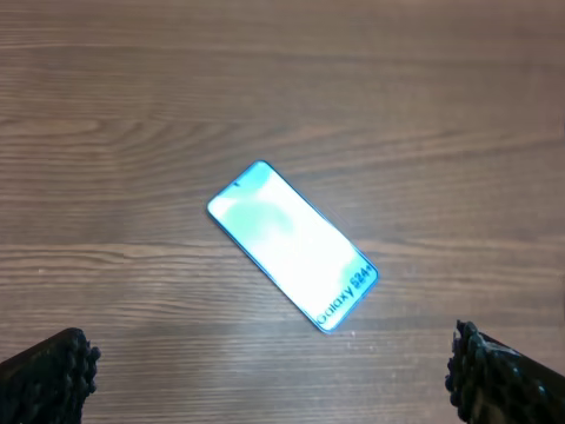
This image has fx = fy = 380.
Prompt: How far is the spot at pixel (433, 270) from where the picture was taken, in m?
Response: Approximately 0.37 m

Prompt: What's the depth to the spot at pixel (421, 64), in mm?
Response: Approximately 440 mm

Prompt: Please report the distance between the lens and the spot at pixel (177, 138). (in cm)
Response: Approximately 37 cm

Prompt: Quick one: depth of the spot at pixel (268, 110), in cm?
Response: Approximately 40 cm

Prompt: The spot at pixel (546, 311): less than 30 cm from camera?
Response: No

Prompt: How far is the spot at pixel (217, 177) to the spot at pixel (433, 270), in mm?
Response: Approximately 224 mm

